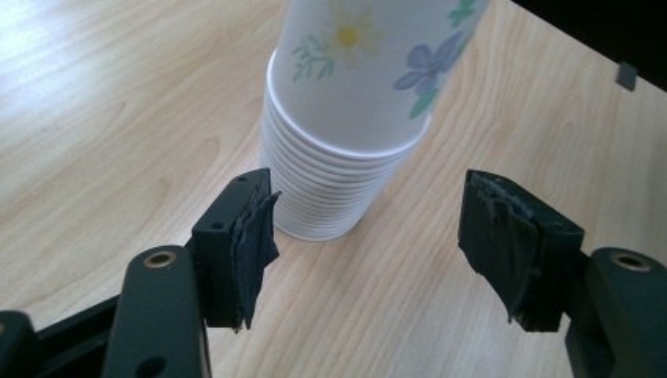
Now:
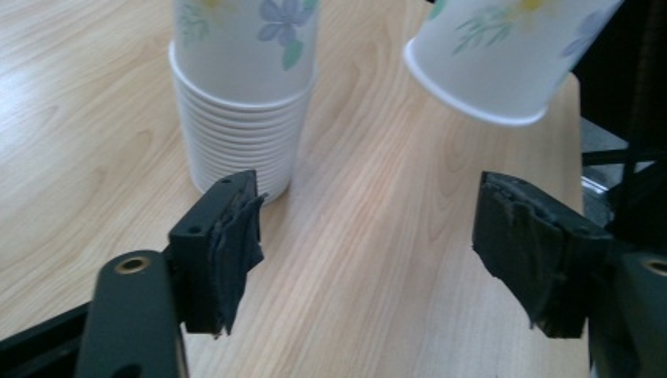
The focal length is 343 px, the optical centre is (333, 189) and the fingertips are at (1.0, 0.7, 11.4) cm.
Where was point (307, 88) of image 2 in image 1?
[419, 133]
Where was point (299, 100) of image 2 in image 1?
[409, 146]
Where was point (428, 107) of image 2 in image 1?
[516, 136]
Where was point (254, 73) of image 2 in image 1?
[372, 121]
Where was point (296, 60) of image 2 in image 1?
[425, 108]
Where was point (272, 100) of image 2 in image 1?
[380, 149]
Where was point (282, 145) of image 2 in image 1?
[371, 188]
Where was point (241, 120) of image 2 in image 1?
[338, 166]
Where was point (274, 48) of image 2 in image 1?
[407, 96]
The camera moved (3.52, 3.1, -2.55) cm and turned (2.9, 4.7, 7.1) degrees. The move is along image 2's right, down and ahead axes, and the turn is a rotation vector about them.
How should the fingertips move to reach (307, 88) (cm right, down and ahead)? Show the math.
Same point in image 1: (419, 133)
Lens distortion: small
Corrected for the turn = (419, 133) rotated by (-2.9, -4.7, -7.1) degrees = (383, 143)
Shift in x = 383 − 307 = 76 px
Pixels from centre = 383 − 333 = 50 px
Depth = (focal length × move right − pixels from centre × move ahead) / shift = (343 × 3.52 − 50 × (-2.55)) / 76 = (1207.36 − (-127.5)) / 76 = 1334.86 / 76 = 17.6 cm
Right of the camera = (x − centre x) × depth / focal length = (307 − 333) × 17.6 / 343 = -1.3 cm
Down from the camera = (y − centre y) × depth / focal length = (88 − 189) × 17.6 / 343 = -5.2 cm
Offset = (right, down, depth) − fingertips = (-1.3, -5.2, 17.6) − (1.0, 0.7, 11.4) = (-2.3, -5.9, 6.2) cm
If I closed now, would that point be between the fingertips? no
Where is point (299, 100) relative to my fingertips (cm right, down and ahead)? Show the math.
Same point in image 1: (409, 146)
Lens distortion: small
Corrected for the turn = (409, 146) rotated by (-2.9, -4.7, -7.1) degrees = (375, 157)
Shift in x = 375 − 299 = 76 px
Pixels from centre = 375 − 333 = 42 px
Depth = (focal length × move right − pixels from centre × move ahead) / shift = (343 × 3.52 − 42 × (-2.55)) / 76 = (1207.36 − (-107.1)) / 76 = 1314.46 / 76 = 17.3 cm
Right of the camera = (x − centre x) × depth / focal length = (299 − 333) × 17.3 / 343 = -1.7 cm
Down from the camera = (y − centre y) × depth / focal length = (100 − 189) × 17.3 / 343 = -4.5 cm
Offset = (right, down, depth) − fingertips = (-1.7, -4.5, 17.3) − (1.0, 0.7, 11.4) = (-2.7, -5.2, 5.9) cm
If I closed now, would that point be between the fingertips? no
